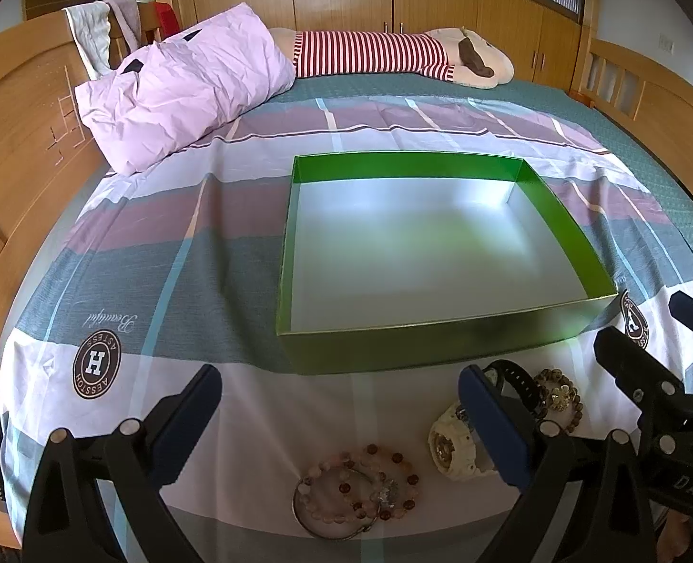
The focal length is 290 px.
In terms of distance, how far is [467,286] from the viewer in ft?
0.873

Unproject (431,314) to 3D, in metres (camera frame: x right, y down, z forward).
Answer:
(0.075, 0.029, 0.249)

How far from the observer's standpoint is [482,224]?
1.049ft

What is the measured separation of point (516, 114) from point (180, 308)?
2.689 ft

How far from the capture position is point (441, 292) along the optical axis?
263 mm

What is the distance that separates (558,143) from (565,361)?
576mm

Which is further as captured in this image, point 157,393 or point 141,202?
point 141,202

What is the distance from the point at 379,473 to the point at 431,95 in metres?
0.812

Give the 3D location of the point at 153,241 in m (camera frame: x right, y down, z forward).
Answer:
(-0.250, -0.053, 0.318)

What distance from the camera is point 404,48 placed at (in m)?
0.725

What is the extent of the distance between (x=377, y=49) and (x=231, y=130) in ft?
1.945

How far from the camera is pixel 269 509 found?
5.99 inches

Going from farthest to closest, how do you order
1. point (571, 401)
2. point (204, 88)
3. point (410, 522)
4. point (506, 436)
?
point (204, 88) > point (571, 401) > point (410, 522) > point (506, 436)

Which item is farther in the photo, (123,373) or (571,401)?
(123,373)

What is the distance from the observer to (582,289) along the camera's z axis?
0.215 m

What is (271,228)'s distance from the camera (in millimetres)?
320

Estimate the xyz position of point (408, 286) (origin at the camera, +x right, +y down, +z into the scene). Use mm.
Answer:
(57, 5, 268)

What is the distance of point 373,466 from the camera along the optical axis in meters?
0.174

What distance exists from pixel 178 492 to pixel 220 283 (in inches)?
7.73

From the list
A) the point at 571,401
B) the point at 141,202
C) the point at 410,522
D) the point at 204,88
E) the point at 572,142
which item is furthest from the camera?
the point at 572,142

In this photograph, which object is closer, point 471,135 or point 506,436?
point 506,436

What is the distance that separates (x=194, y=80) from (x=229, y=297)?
1.618 ft

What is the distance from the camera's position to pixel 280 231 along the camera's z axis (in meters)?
0.317
